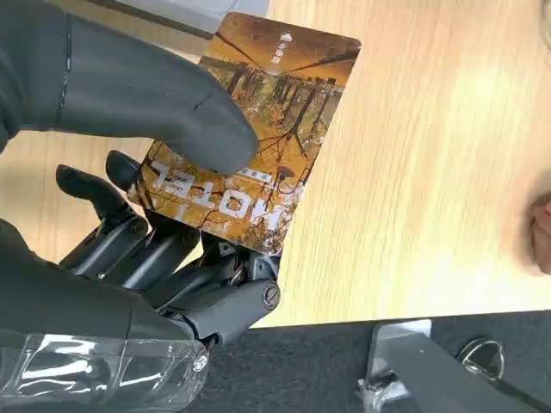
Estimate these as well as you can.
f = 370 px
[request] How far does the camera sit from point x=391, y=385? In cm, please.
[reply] 150.4
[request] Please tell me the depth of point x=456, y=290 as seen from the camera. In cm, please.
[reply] 38.6
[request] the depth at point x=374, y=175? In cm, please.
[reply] 30.5
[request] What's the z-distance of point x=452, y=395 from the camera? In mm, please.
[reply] 1181
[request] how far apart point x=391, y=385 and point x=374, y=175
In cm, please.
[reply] 146.0
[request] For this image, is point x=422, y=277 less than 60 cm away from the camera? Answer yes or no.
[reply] Yes.
